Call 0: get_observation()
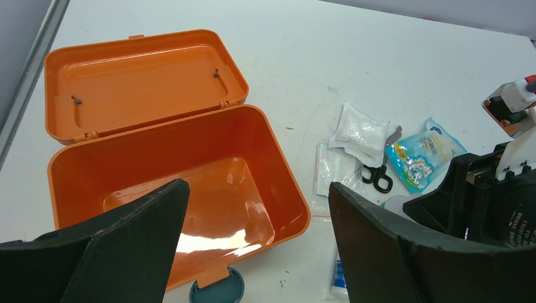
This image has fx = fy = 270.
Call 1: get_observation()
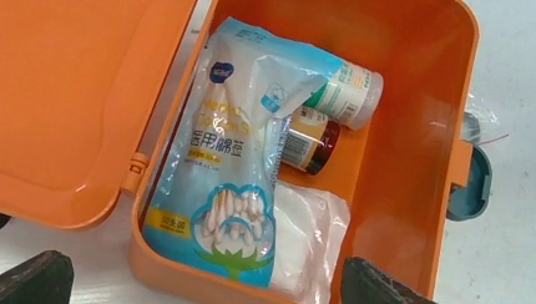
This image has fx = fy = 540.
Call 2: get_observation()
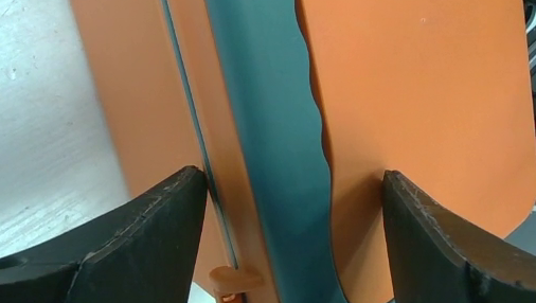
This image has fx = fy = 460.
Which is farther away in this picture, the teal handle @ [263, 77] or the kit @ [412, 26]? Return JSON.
{"answer": "kit"}
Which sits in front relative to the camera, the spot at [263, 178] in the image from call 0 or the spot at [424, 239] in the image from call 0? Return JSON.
{"answer": "spot at [424, 239] in the image from call 0"}
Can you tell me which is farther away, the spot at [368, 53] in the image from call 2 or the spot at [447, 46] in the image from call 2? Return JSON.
{"answer": "spot at [447, 46] in the image from call 2"}
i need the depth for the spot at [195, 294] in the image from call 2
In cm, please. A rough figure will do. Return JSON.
{"answer_cm": 29}
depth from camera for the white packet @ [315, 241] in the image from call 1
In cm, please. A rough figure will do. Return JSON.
{"answer_cm": 38}
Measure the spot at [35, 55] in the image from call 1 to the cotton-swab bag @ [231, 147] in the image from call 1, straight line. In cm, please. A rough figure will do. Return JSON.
{"answer_cm": 13}
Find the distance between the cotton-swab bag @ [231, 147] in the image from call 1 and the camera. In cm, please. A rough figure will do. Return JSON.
{"answer_cm": 35}
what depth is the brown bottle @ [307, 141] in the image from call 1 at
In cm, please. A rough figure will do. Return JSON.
{"answer_cm": 38}
